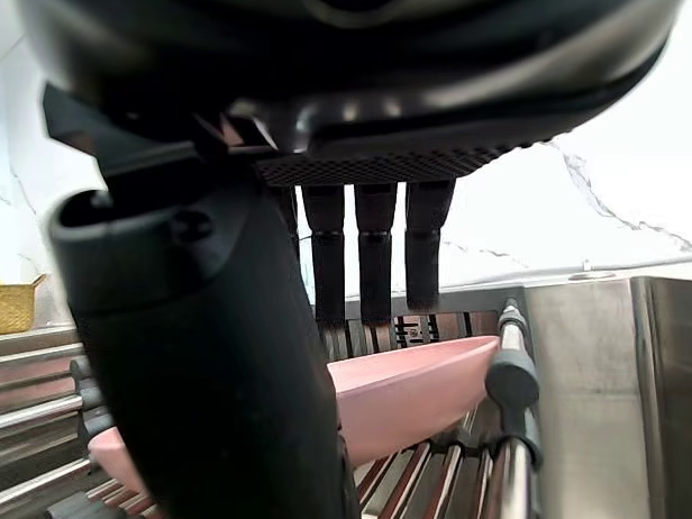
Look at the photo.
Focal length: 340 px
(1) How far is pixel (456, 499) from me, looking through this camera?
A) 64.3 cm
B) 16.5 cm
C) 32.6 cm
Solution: B
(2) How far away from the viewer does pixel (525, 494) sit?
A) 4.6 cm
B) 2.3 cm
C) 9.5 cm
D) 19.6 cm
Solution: C
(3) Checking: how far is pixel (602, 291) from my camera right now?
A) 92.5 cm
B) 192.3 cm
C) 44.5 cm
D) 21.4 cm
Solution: D
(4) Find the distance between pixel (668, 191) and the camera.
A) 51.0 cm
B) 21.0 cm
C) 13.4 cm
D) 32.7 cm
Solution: D
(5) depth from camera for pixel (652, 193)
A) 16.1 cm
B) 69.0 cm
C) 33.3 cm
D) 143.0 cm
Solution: C
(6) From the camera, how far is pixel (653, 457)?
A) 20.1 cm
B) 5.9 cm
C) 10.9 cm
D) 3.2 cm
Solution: A
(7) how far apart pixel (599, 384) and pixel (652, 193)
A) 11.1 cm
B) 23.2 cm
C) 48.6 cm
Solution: B
